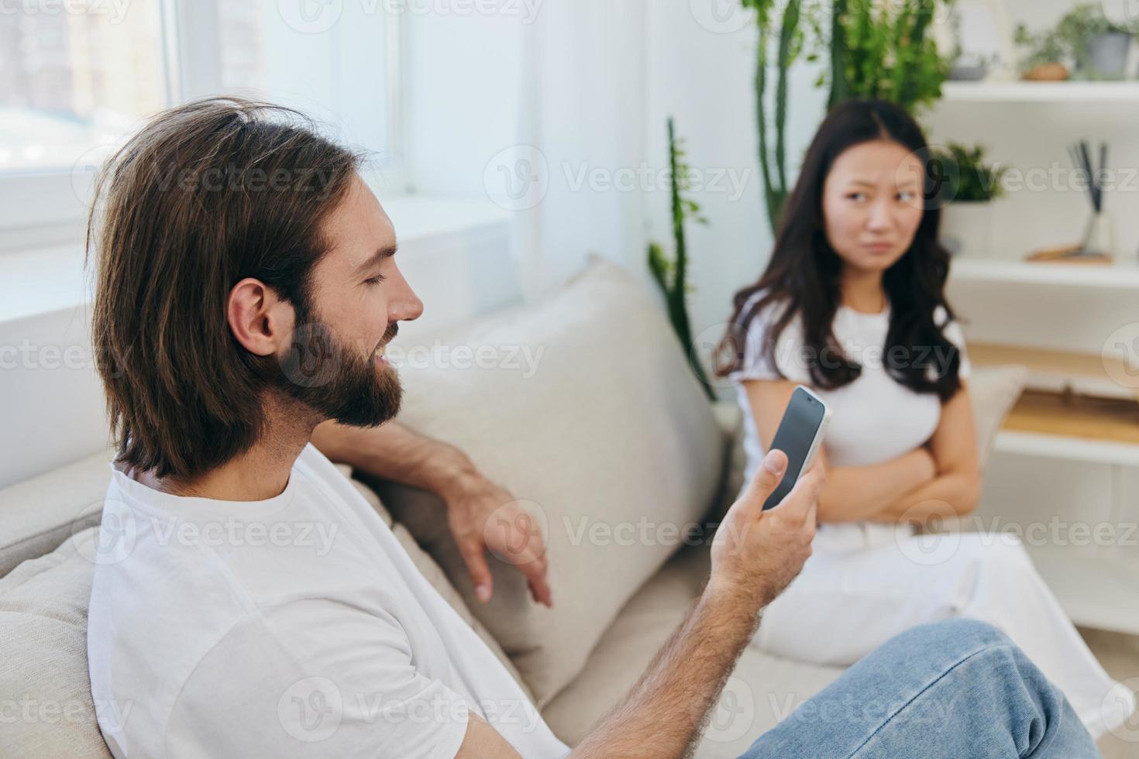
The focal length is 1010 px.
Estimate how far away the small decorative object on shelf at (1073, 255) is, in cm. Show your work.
Endpoints: (1025, 256), (1111, 257)
Physical size ≈ 18.1 cm
Size in pixels = √((1111 − 1025)² + (257 − 256)²) = 86 px
Depth = focal length × physical size / size in pixels = 1010 × 18.1 / 86 = 212.6 cm
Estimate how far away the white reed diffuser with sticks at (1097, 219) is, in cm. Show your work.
Endpoints: (1087, 141), (1093, 259)
Physical size ≈ 24.8 cm
Size in pixels = √((1093 − 1087)² + (259 − 141)²) = 118 px
Depth = focal length × physical size / size in pixels = 1010 × 24.8 / 118 = 212.3 cm
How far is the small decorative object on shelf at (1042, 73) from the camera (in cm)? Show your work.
Endpoints: (1022, 72), (1070, 73)
Physical size ≈ 9.6 cm
Size in pixels = √((1070 − 1022)² + (73 − 72)²) = 48 px
Depth = focal length × physical size / size in pixels = 1010 × 9.6 / 48 = 202.0 cm
